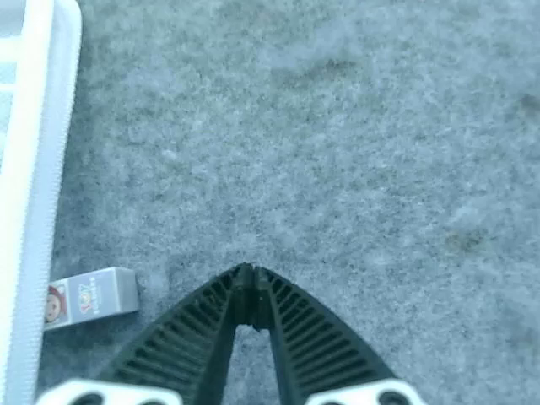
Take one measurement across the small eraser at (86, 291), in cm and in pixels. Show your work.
Physical size ≈ 1.6 cm
Endpoints: (83, 274), (93, 319)
Size in pixels = √((93 - 83)² + (319 - 274)²) = 46 px
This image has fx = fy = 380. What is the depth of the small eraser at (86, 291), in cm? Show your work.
Depth = focal length × physical size / size in pixels = 380 × 1.6 / 46 = 13.2 cm
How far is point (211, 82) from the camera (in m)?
0.159
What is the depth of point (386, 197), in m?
0.143
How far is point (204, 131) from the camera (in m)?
0.155
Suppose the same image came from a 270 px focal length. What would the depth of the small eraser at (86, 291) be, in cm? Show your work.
Depth = focal length × physical size / size in pixels = 270 × 1.6 / 46 = 9.4 cm
